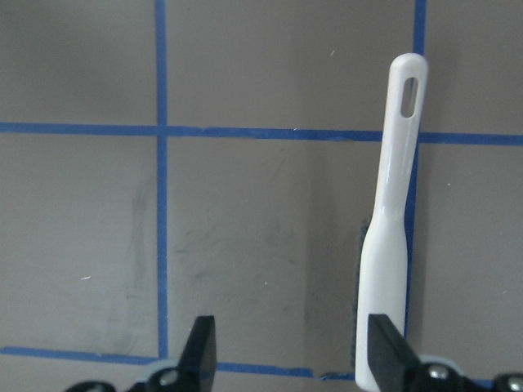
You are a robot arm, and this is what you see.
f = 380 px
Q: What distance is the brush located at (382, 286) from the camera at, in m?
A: 0.308
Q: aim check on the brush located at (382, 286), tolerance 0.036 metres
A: no
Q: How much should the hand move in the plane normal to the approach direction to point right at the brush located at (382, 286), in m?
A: 0.083 to the right, 0.030 down
